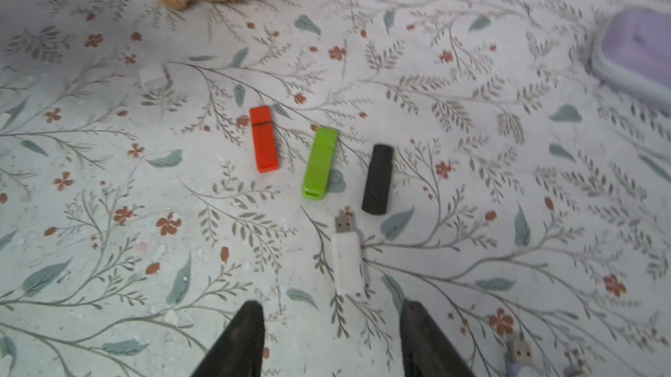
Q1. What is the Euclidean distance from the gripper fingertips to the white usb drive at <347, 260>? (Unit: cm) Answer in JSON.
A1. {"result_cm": 11.7}

